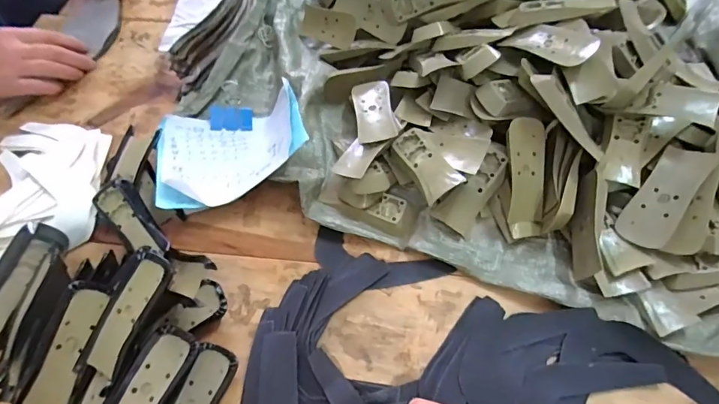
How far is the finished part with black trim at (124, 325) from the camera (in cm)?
37.2
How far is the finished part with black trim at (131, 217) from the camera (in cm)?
44.4
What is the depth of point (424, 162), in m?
0.440
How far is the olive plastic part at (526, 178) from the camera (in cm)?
44.2
